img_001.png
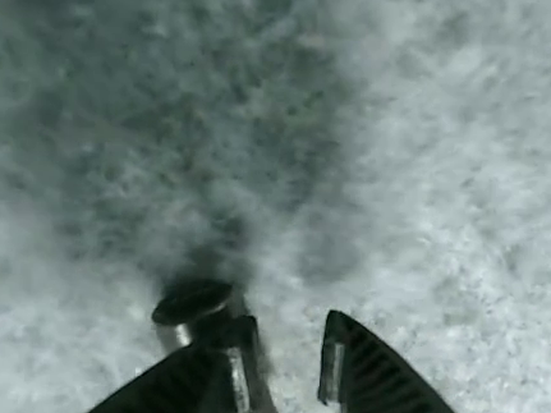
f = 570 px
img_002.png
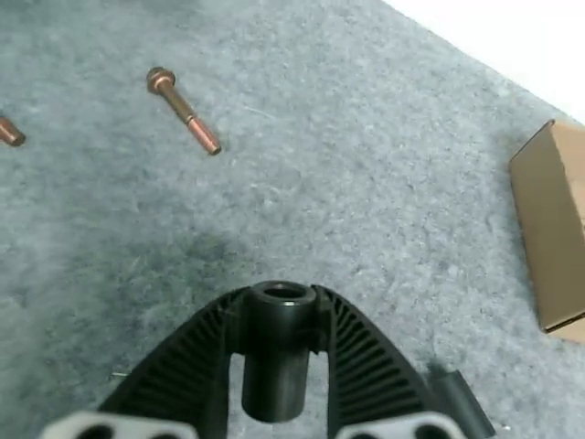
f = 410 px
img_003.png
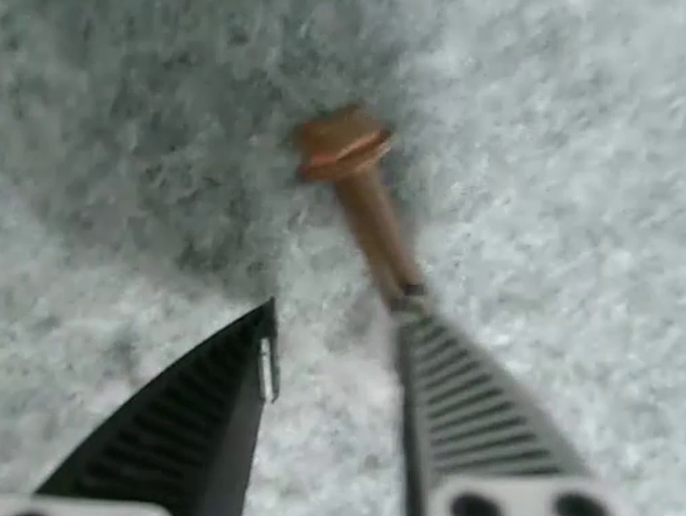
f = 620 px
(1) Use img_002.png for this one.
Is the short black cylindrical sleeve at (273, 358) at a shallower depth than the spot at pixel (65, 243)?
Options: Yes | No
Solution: Yes
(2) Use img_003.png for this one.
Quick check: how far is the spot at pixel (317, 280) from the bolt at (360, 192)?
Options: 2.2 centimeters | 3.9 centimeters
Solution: 2.2 centimeters
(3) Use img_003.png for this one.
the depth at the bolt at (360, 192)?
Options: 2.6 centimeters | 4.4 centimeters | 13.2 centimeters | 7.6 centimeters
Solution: 13.2 centimeters
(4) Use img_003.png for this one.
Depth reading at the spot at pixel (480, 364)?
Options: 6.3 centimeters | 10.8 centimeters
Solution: 10.8 centimeters
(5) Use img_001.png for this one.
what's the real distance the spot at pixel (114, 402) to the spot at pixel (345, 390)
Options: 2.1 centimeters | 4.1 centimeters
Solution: 4.1 centimeters
